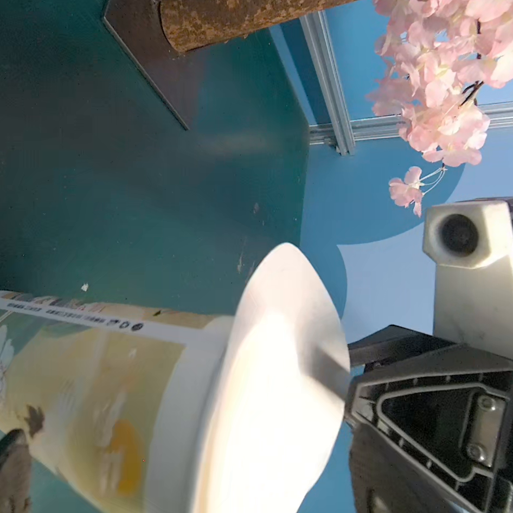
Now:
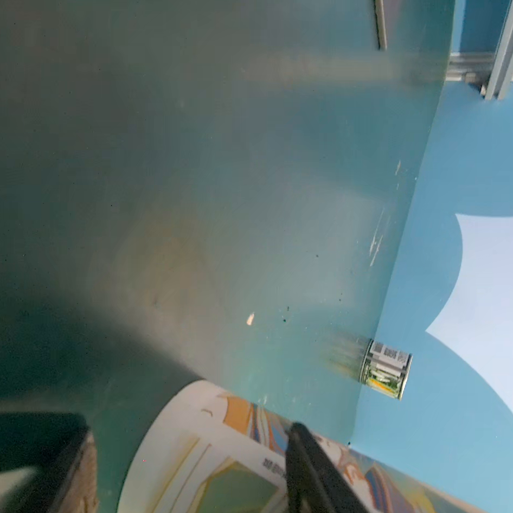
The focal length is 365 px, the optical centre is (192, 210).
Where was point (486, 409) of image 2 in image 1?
hidden
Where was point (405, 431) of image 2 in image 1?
hidden
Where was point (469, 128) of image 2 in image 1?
[334, 177]
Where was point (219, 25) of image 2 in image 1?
[27, 125]
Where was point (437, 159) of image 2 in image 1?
[315, 203]
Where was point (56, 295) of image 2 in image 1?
out of view
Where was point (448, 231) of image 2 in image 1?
[331, 258]
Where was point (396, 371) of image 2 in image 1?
hidden
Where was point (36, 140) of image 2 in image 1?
out of view
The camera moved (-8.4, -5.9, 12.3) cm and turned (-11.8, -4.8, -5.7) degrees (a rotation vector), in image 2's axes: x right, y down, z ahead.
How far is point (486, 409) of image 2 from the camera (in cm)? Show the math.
Match in image 1: hidden, so can't triangulate
Depth by eye ≈ 55.5 cm
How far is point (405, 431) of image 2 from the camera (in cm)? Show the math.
Match in image 1: hidden, so can't triangulate
Depth by eye ≈ 59.4 cm
